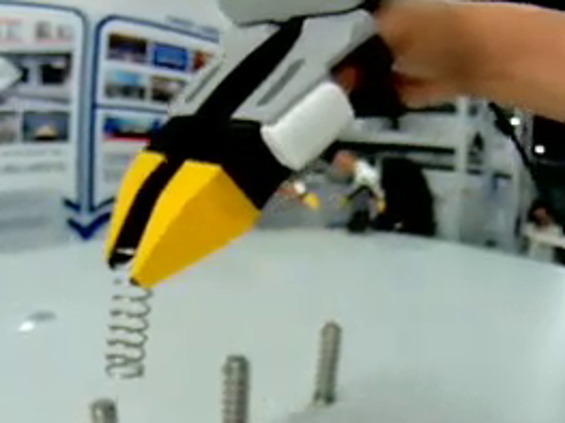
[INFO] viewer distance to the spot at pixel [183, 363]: 0.36 m
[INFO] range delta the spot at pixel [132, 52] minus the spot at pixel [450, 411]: 2.08 m
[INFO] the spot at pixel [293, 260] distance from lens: 0.95 m
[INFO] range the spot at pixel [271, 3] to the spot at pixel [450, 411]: 0.29 m
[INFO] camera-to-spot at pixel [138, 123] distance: 2.45 m
